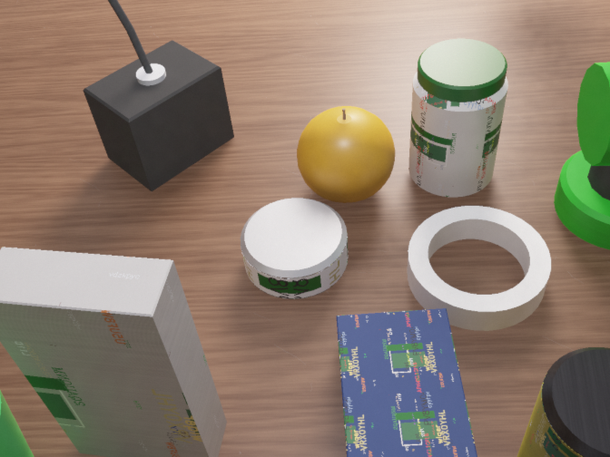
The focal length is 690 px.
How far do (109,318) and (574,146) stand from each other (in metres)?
0.475

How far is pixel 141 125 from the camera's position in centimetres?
58.8

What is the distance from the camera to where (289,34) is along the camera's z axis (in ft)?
2.643

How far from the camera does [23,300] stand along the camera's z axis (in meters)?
0.336

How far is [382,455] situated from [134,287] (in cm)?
18.5

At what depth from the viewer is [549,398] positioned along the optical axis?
0.340 meters

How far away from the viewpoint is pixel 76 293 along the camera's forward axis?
0.337m

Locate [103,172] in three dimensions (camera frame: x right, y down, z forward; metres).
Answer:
(-0.194, -0.054, 0.663)

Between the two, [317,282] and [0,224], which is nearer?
[317,282]

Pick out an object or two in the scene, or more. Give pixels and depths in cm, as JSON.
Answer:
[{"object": "jar", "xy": [457, 116], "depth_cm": 53.4}, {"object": "can", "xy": [294, 247], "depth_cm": 53.3}, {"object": "box", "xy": [106, 350], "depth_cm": 35.5}]

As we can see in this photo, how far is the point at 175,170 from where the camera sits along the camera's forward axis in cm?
64.5

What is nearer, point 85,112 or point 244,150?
point 244,150

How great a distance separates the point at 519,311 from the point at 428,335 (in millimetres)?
80

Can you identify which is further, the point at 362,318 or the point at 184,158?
the point at 184,158

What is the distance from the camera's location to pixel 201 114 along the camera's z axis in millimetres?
633

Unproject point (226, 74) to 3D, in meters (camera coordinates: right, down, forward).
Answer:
(-0.087, -0.170, 0.759)

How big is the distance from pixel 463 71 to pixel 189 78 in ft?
0.781

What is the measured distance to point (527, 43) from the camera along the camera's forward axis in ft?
2.481
